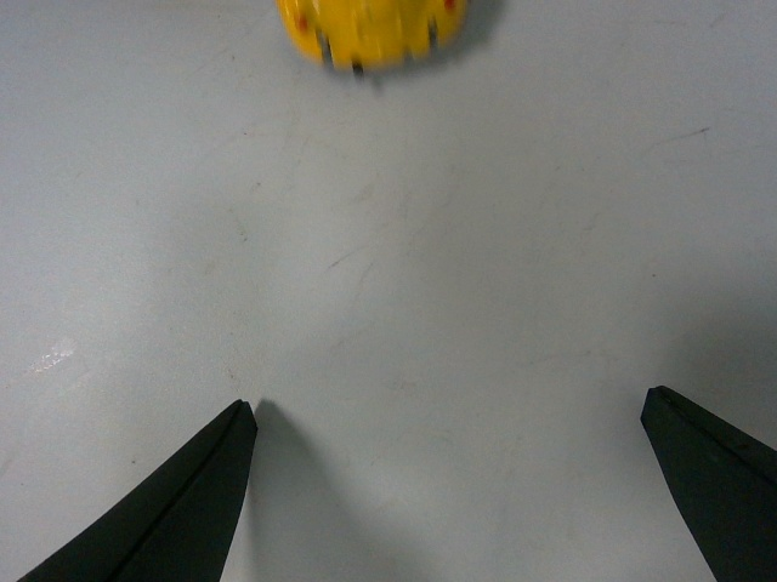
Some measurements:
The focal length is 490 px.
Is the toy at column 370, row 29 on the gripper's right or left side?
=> left
